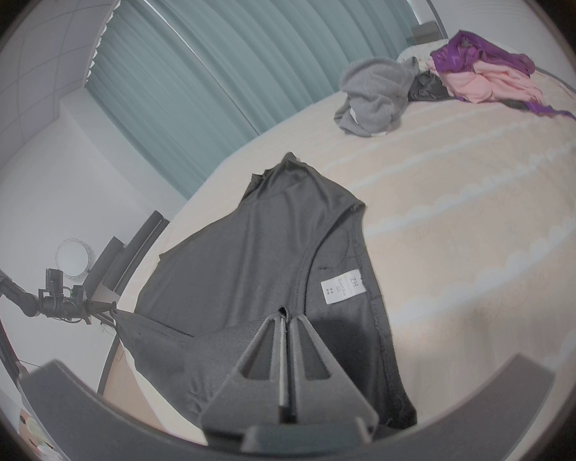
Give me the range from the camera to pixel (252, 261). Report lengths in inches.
8.2
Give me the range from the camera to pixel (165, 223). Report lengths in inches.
79.0
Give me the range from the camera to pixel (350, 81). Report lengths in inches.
10.4
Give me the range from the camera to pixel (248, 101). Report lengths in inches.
48.2
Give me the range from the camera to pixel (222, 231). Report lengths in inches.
12.7
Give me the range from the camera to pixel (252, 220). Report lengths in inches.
11.0
